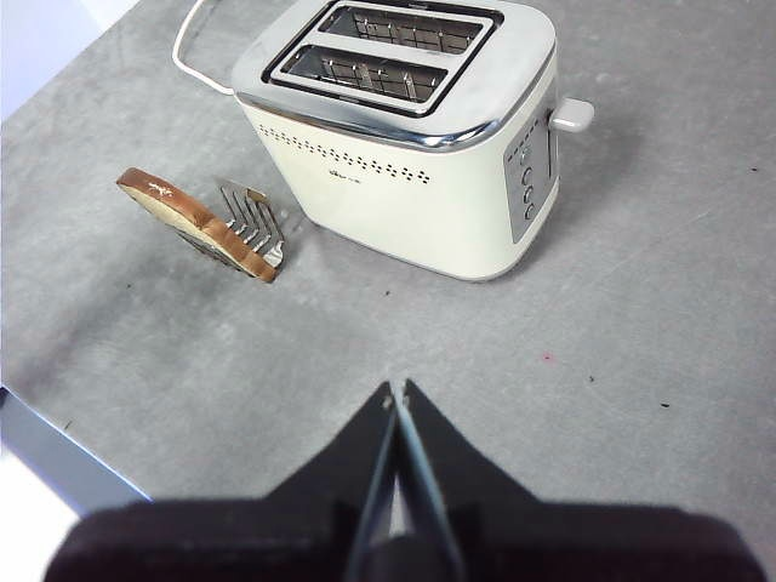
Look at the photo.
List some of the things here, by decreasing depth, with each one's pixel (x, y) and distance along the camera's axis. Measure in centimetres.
1. metal toast rack: [254, 220], 59.2 cm
2. bread slice: [195, 223], 46.7 cm
3. white toaster: [422, 133], 35.4 cm

